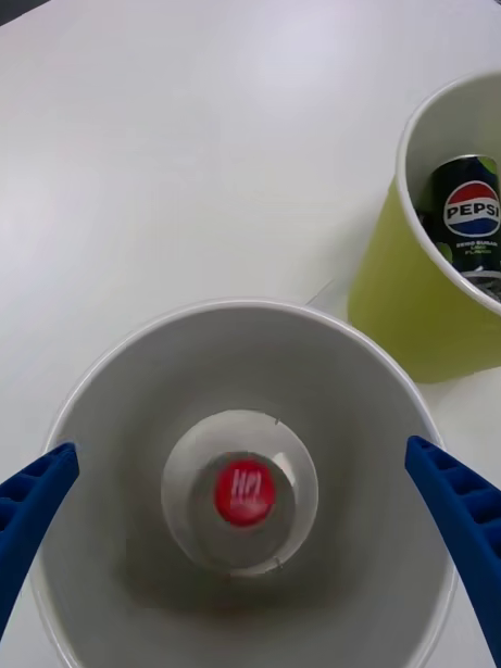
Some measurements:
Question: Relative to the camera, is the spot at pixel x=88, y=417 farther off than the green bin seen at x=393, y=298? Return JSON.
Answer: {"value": false}

